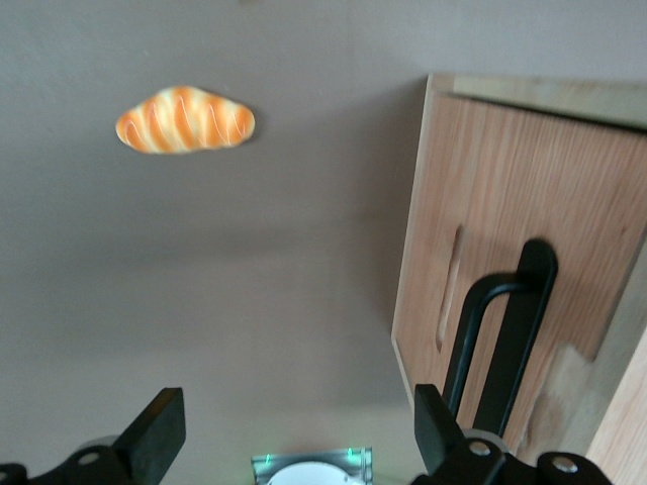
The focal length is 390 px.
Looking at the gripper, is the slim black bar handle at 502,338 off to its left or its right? right
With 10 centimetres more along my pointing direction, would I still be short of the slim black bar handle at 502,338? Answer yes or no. no
